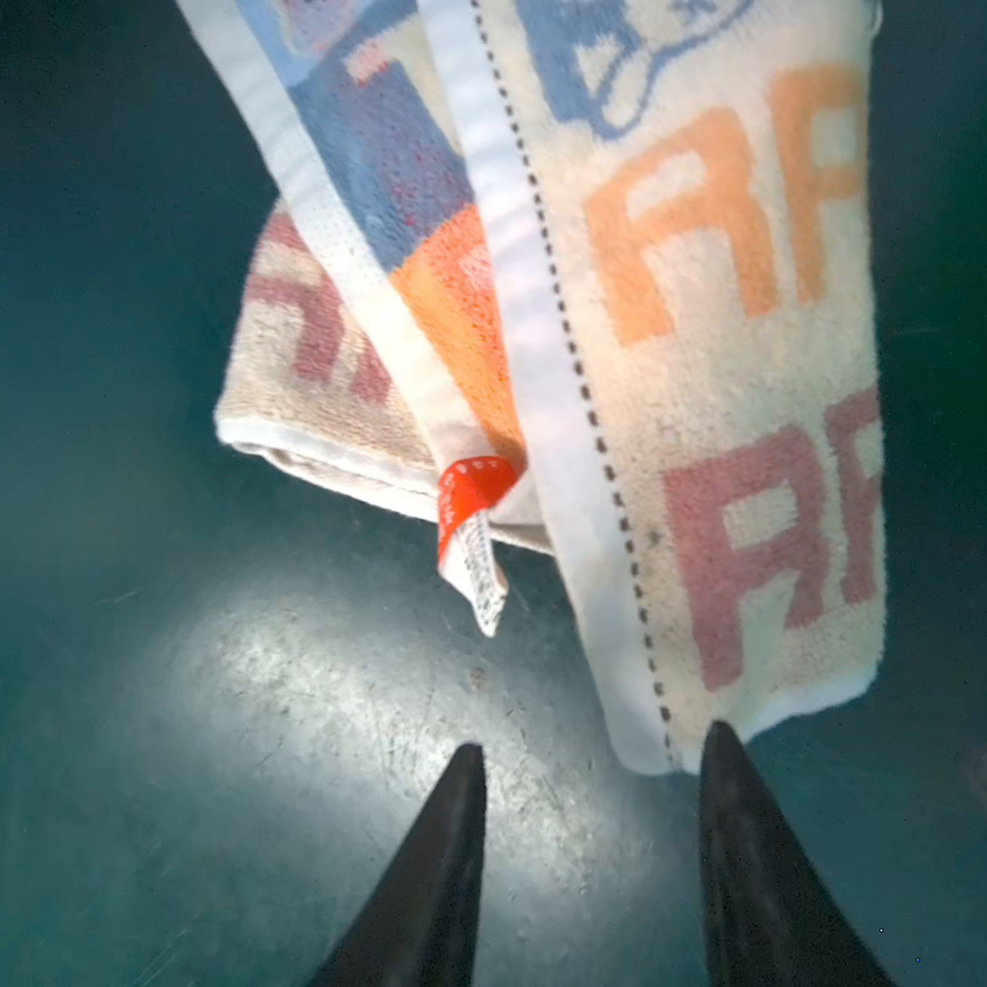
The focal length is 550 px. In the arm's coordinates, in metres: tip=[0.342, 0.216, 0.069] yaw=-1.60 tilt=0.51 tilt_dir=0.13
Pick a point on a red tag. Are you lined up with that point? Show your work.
Red tag: at (475, 481)
Where the gripper would land: (577, 661)
Offset right in the picture ≈ -0.023 m
Offset up in the picture ≈ 0.046 m
Picture right, in the arm's axes = (cos(yaw), sin(yaw)) = (cos(-1.60), sin(-1.60)) = (-0.029, -1.000)
Picture up, in the arm's axes = (-sin(yaw), cos(yaw)) = (1.000, -0.029)
Move = offset right × picture right + offset up × picture up = -0.023 × (-0.029, -1.000) + 0.046 × (1.000, -0.029) = (0.047, 0.022) m
New position = tip + move = (0.342, 0.216) + (0.047, 0.022) = (0.389, 0.238) m
Length of the move = √(0.047² + 0.022²) = 0.052 m
Lined up (within 0.02 m)? 0.052 ≥ 0.02, so no
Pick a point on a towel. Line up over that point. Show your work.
Towel: at (574, 183)
Where the gripper would land: (577, 661)
Offset right in the picture ≈ 0.002 m
Offset up in the picture ≈ 0.106 m
Picture right, in the arm's axes = (cos(yaw), sin(yaw)) = (cos(-1.60), sin(-1.60)) = (-0.029, -1.000)
Picture up, in the arm's axes = (-sin(yaw), cos(yaw)) = (1.000, -0.029)
Move = offset right × picture right + offset up × picture up = 0.002 × (-0.029, -1.000) + 0.106 × (1.000, -0.029) = (0.106, -0.005) m
New position = tip + move = (0.342, 0.216) + (0.106, -0.005) = (0.448, 0.211) m
Length of the move = √(0.106² + (-0.005)²) = 0.106 m
Lined up to begin with (within 0.02 m)? 0.106 ≥ 0.02, so no
